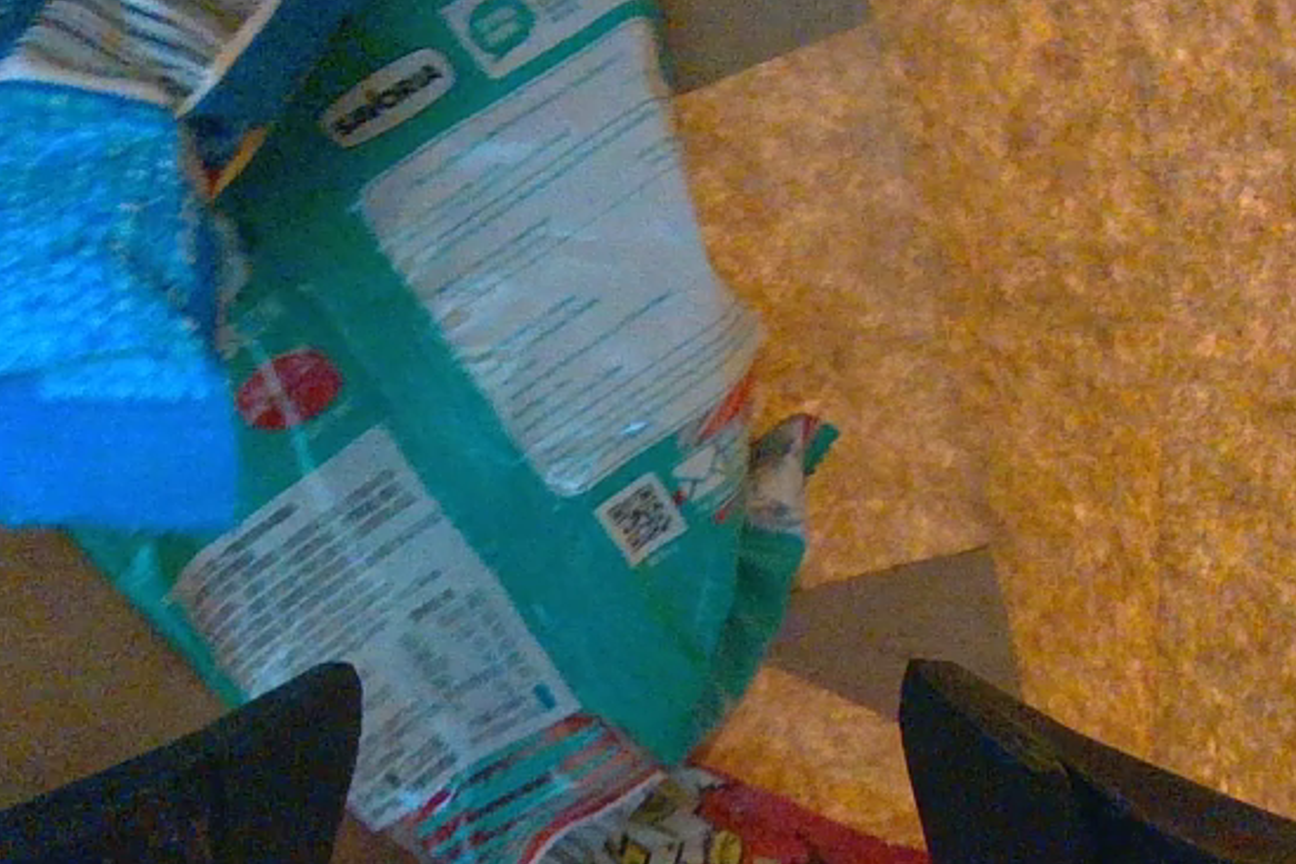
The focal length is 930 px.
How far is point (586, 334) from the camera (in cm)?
14.4
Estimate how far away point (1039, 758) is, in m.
0.099
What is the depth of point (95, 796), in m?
0.089
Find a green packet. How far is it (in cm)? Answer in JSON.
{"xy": [508, 499], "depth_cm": 14.8}
